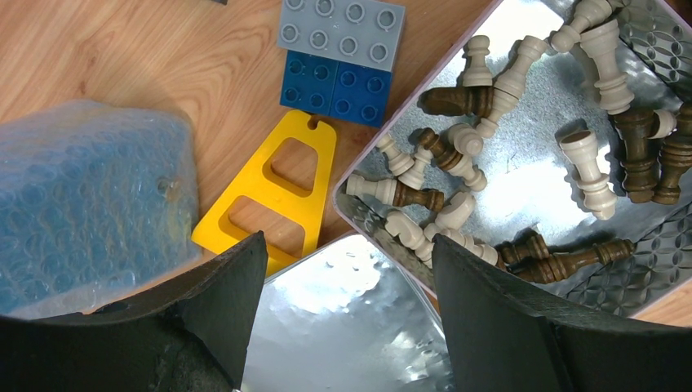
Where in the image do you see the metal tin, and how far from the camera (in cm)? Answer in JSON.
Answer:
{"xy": [523, 171], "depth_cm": 22.3}

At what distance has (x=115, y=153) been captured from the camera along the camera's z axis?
0.190m

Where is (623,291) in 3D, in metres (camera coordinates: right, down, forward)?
(0.161, 0.055, 0.208)

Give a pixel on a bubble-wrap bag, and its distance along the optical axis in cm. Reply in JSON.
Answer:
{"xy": [89, 188], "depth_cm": 17.4}

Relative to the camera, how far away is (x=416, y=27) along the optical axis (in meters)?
0.210

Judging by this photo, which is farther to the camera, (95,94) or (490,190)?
(95,94)

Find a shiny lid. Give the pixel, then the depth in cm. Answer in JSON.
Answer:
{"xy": [351, 318], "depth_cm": 26.4}

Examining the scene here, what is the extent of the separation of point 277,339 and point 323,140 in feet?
0.525

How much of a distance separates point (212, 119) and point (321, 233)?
11.1 cm

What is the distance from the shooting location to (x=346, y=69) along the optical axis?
20.3 centimetres

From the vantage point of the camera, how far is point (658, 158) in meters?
0.198

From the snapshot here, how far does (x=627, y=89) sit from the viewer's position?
0.621ft

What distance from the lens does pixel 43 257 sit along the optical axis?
154mm

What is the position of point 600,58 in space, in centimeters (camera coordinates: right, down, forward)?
(13.2, -7.5, 18.6)

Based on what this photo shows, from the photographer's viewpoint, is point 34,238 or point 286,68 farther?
point 286,68

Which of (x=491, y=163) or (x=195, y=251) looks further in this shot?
(x=195, y=251)

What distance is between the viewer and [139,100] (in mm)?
250

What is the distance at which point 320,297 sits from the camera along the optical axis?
0.852ft

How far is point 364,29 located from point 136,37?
16.5 cm

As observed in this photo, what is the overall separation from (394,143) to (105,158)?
0.160 metres
